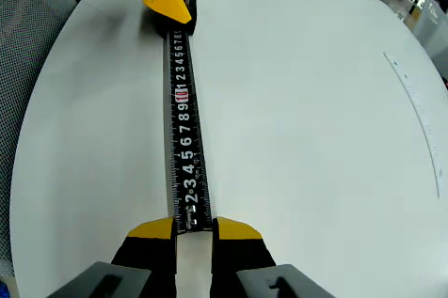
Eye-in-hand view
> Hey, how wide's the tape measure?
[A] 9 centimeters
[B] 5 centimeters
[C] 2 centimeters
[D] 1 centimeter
C
